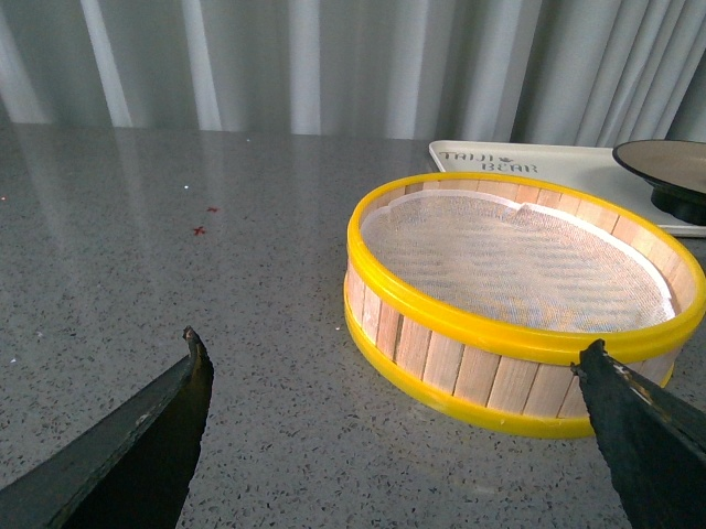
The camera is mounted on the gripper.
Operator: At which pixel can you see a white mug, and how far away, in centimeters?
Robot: White mug not visible.
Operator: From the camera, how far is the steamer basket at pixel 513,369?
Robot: Approx. 20.9 centimetres.
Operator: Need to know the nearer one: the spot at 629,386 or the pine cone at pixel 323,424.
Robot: Not in this picture.
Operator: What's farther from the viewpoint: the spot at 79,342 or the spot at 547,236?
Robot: The spot at 547,236.
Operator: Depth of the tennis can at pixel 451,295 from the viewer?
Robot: Can't see any tennis can.
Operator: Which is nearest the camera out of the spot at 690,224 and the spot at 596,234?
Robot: The spot at 596,234.
